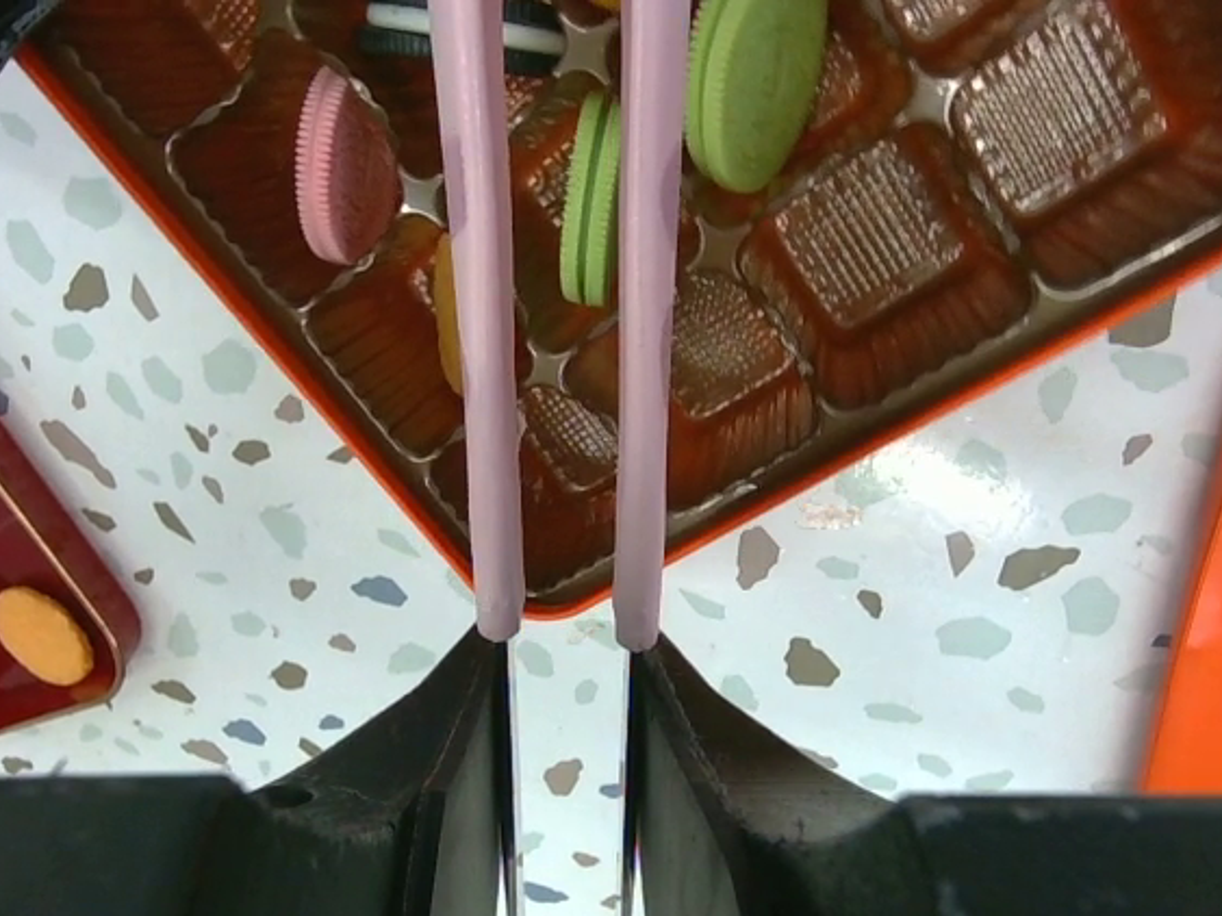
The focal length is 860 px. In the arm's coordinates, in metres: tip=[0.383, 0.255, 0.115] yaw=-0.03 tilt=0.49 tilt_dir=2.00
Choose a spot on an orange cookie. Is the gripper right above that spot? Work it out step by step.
Orange cookie: at (35, 630)
Going straight down, the gripper lands at: (656, 445)
Offset right in the image: about -0.234 m
Offset up in the image: about -0.092 m
Image right, in the arm's axes = (cos(yaw), sin(yaw)) = (cos(-0.03), sin(-0.03)) = (1.000, -0.030)
Image up, in the arm's axes = (-sin(yaw), cos(yaw)) = (0.030, 1.000)
Move = offset right * image right + offset up * image up = -0.234 * (1.000, -0.030) + (-0.092) * (0.030, 1.000) = (-0.237, -0.085) m
Goal = tip + move = (0.383, 0.255) + (-0.237, -0.085) = (0.146, 0.170) m
Distance to move = sqrt((-0.237)^2 + (-0.085)^2) = 0.252 m
Lined up (within 0.02 m)? 0.252 >= 0.02, so no
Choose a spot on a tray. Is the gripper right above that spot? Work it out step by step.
Tray: at (1010, 172)
Going straight down, the gripper lands at: (656, 445)
Offset right in the image: about 0.075 m
Offset up in the image: about 0.072 m
Image right, in the arm's axes = (cos(yaw), sin(yaw)) = (cos(-0.03), sin(-0.03)) = (1.000, -0.030)
Image up, in the arm's axes = (-sin(yaw), cos(yaw)) = (0.030, 1.000)
Move = offset right * image right + offset up * image up = 0.075 * (1.000, -0.030) + 0.072 * (0.030, 1.000) = (0.077, 0.070) m
Goal = tip + move = (0.383, 0.255) + (0.077, 0.070) = (0.460, 0.325) m
Distance to move = sqrt(0.077^2 + 0.070^2) = 0.104 m
Lined up (within 0.02 m)? 0.104 >= 0.02, so no
